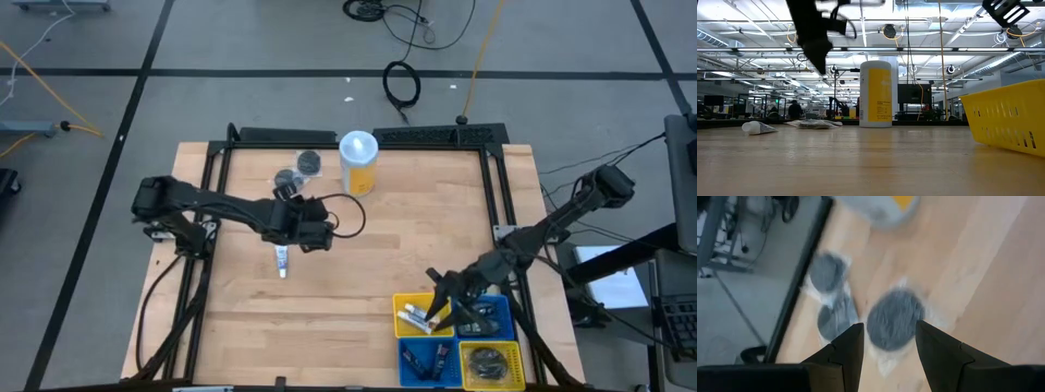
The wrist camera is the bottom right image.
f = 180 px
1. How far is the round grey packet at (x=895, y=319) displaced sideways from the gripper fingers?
2.3 cm to the right
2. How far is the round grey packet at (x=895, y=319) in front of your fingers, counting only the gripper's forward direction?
13.3 cm
